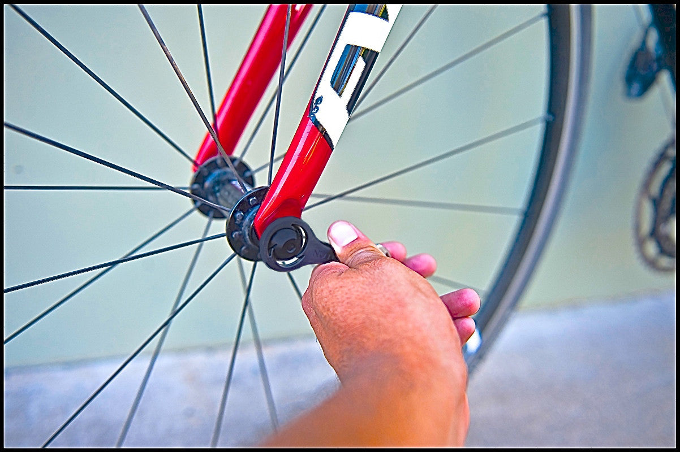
- dist the bicycle rim at pixel (364, 205) to the bicycle spoke at pixel (437, 159): 7.6 centimetres
- depth at the bicycle spoke at pixel (437, 159): 58.5 centimetres
